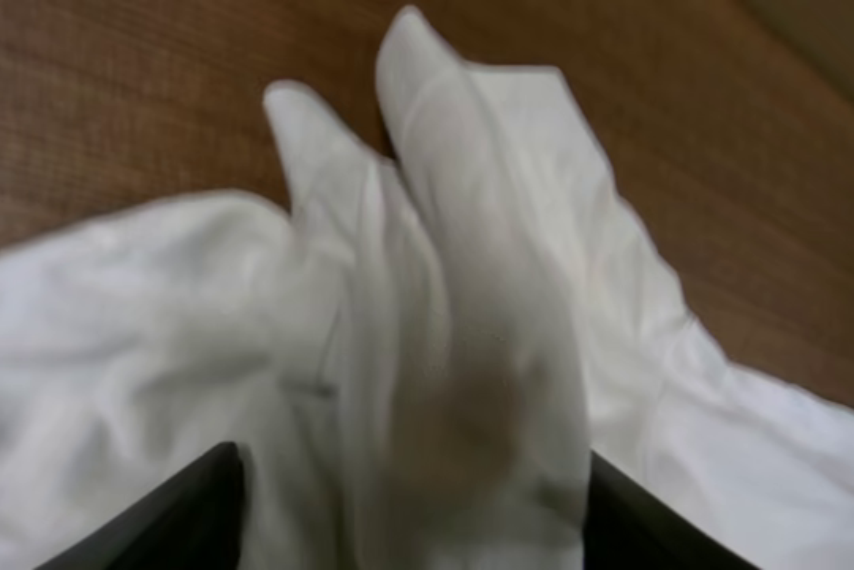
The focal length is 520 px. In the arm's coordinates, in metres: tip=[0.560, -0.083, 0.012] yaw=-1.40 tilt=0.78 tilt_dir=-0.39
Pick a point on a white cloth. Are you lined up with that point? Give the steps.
White cloth: at (375, 338)
Going straight down, the gripper lands at: (395, 466)
Gap right in the picture ≈ -0.003 m
Gap up in the picture ≈ 0.024 m
Picture right, in the arm's axes = (cos(yaw), sin(yaw)) = (cos(-1.40), sin(-1.40)) = (0.170, -0.985)
Picture up, in the arm's axes = (-sin(yaw), cos(yaw)) = (0.985, 0.170)
Move = gap right × picture right + gap up × picture up = -0.003 × (0.170, -0.985) + 0.024 × (0.985, 0.170) = (0.023, 0.007) m
Target = tip + move = (0.560, -0.083) + (0.023, 0.007) = (0.583, -0.076) m
Length of the move = √(0.023² + 0.007²) = 0.024 m
Lined up (within 0.02 m)? 0.024 ≥ 0.02, so no
